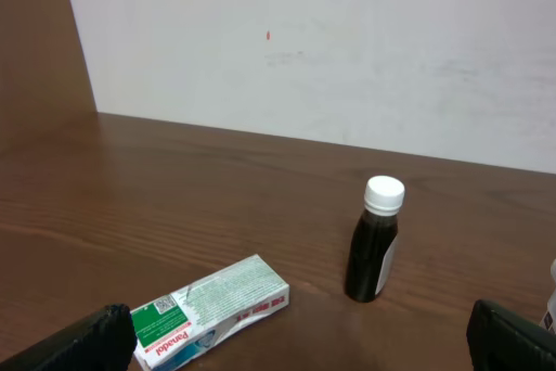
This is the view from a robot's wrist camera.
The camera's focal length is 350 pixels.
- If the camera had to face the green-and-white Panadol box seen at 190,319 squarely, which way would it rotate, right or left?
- Left
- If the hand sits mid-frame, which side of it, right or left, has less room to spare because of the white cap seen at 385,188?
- Right
